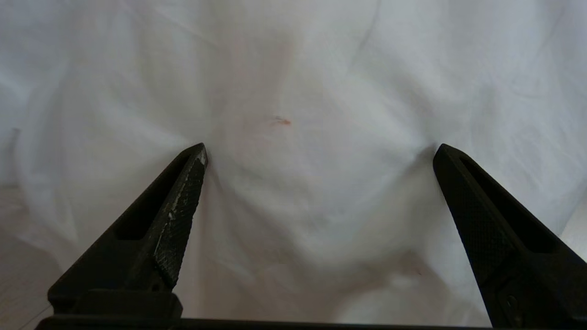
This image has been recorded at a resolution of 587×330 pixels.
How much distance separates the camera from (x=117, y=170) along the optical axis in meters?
0.122

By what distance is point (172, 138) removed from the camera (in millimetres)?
120

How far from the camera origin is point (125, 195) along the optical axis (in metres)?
0.123

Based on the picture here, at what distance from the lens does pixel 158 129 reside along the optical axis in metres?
0.120

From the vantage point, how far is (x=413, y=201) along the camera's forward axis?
119 millimetres
